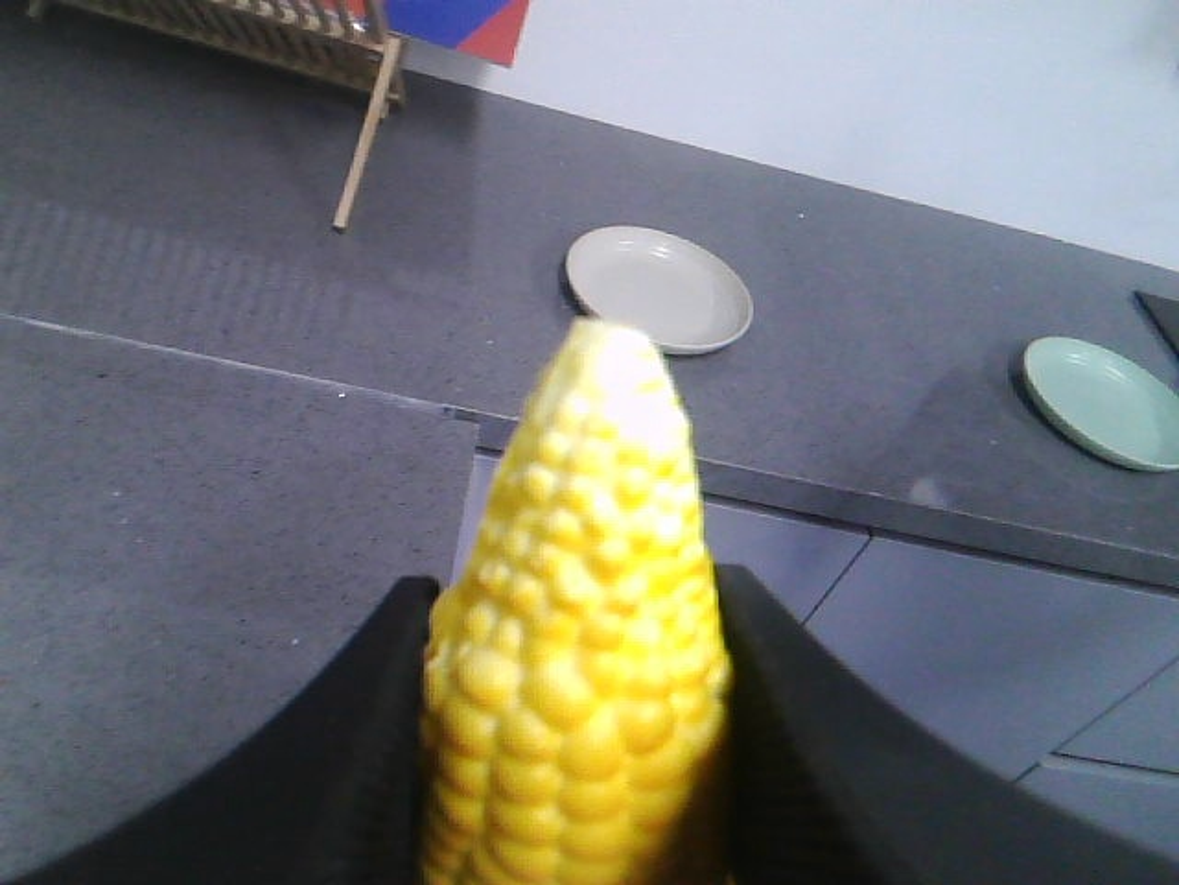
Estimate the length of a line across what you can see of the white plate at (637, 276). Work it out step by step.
Actual size ≈ 19.8 cm
Edges: (574, 244), (744, 331)
Size in pixels = √((744 − 574)² + (331 − 244)²) = 191 px
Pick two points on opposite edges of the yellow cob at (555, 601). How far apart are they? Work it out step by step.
Actual size ≈ 3.2 cm
Edges: (437, 601), (715, 601)
Size in pixels = 715 − 437 = 278 px
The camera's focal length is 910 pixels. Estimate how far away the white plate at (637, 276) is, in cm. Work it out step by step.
Distance from the camera = focal length × actual size ÷ size in pixels = 910 × 19.8 ÷ 191 = 94.3 cm
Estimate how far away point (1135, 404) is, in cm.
104.0
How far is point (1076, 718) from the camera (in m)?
1.070
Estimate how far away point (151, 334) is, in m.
0.738
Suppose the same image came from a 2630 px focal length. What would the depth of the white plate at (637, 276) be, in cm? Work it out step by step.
Distance from the camera = focal length × actual size ÷ size in pixels = 2630 × 19.8 ÷ 191 = 272.6 cm
